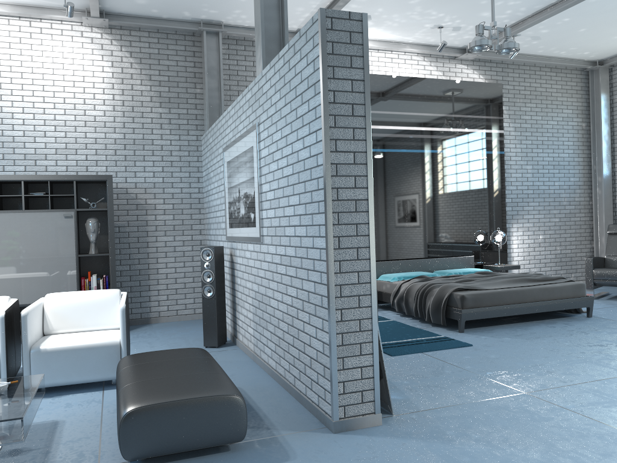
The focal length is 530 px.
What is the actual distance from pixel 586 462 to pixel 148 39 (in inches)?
267

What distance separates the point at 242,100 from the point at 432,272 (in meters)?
4.53

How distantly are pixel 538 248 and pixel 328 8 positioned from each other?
18.2 feet

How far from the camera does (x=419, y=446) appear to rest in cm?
293

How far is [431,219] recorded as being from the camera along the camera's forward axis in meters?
8.45

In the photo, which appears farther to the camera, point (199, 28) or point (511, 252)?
point (511, 252)

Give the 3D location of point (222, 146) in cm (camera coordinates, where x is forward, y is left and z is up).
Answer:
(599, 96, 95)

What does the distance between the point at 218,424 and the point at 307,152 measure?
1.70m

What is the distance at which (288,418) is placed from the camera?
3.43 m

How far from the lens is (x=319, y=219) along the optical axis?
3.27m

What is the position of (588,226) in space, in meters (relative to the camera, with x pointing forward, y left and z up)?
(9.77, -5.13, 0.08)

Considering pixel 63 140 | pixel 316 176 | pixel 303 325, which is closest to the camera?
pixel 316 176

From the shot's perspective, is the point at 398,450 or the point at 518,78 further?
the point at 518,78

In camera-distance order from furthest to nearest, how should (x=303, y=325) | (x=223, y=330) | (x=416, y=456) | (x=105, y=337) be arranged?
1. (x=223, y=330)
2. (x=105, y=337)
3. (x=303, y=325)
4. (x=416, y=456)

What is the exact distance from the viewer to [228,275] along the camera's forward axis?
5.96m

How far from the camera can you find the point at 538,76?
9380mm

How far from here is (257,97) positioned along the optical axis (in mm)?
4520

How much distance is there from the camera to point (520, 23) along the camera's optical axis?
7.51 metres

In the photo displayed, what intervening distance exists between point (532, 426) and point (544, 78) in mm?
7884

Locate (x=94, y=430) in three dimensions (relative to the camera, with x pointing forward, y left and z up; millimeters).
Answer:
(3320, 1331, -1237)

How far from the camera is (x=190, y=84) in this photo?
731cm

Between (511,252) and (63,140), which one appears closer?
(63,140)

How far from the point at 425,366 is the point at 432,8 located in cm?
473
